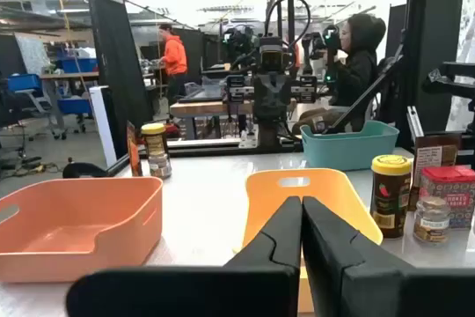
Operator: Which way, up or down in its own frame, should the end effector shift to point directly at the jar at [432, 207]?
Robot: Down.
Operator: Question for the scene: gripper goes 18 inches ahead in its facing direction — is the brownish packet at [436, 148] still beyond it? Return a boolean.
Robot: False
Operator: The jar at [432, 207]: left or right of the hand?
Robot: Right.
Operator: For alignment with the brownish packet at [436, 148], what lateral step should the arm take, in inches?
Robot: Right 8.8 inches.
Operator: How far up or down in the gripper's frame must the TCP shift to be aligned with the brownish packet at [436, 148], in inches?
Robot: Down 2.7 inches.
